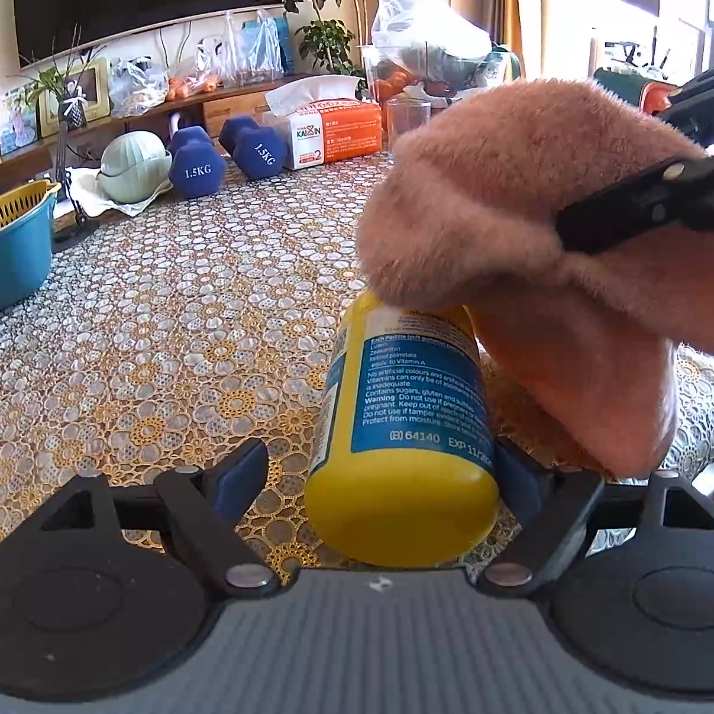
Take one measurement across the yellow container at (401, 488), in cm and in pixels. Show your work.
True size ≈ 5.3 cm
Opposite edges: (318, 420), (491, 447)
Apparent size = √((491 − 318)² + (447 − 420)²) = 175 px
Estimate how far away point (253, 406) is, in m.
0.213
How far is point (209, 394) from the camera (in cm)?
21.8
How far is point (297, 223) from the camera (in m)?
0.380
